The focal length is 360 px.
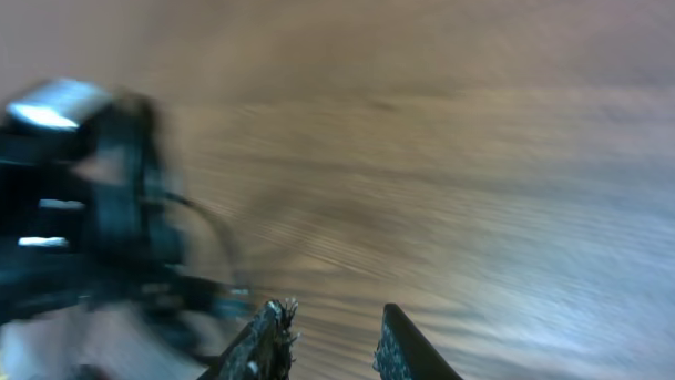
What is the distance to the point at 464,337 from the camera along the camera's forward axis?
221 millimetres

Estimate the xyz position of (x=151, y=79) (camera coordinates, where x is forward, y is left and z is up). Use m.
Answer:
(0.715, 0.371, 0.221)

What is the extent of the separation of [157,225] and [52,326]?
1.641 feet

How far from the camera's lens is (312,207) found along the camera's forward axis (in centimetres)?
33.5

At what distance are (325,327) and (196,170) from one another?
11.71 inches

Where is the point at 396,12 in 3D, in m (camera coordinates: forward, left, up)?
(0.377, -0.062, 0.187)

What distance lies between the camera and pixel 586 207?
0.212 metres

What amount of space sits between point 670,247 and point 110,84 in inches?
37.10

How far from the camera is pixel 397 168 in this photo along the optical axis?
299 millimetres

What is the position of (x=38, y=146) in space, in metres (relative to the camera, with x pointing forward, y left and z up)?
(0.181, 0.152, 0.022)

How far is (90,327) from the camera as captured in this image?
18.67 inches

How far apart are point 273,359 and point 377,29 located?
377 millimetres

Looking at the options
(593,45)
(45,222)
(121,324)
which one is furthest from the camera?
(121,324)

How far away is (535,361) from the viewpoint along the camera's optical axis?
0.197 m

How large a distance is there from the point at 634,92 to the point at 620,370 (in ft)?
0.537

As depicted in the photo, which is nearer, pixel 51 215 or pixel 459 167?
pixel 51 215

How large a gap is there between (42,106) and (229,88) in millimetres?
321

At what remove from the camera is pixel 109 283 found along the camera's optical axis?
0.190 meters

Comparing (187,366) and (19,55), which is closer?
(187,366)

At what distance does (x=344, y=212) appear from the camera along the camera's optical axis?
0.312m

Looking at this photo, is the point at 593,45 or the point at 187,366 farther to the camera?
the point at 187,366

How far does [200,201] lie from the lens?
17.45 inches

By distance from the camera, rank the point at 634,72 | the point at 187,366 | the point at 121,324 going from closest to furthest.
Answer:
the point at 634,72, the point at 187,366, the point at 121,324
